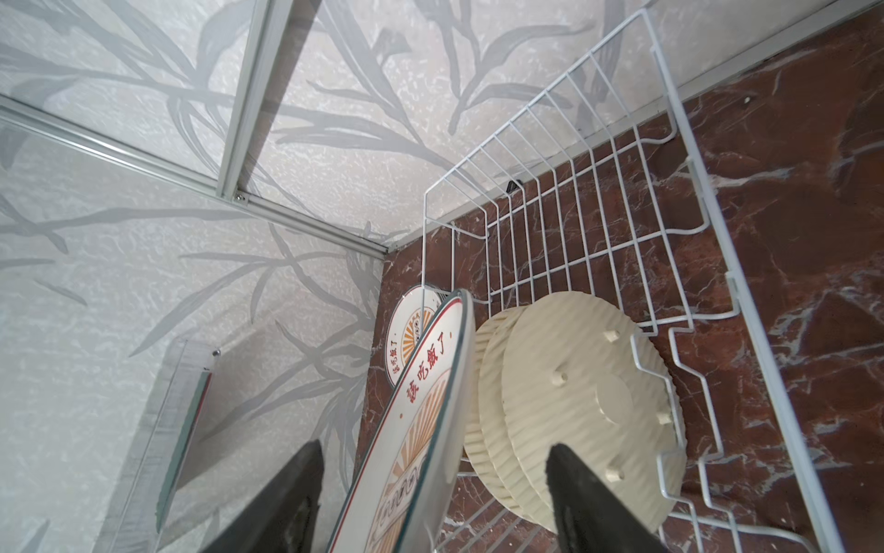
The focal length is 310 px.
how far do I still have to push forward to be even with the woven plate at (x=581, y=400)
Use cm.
10.5 cm.
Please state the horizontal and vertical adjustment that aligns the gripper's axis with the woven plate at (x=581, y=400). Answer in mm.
Right by 109 mm, down by 88 mm.
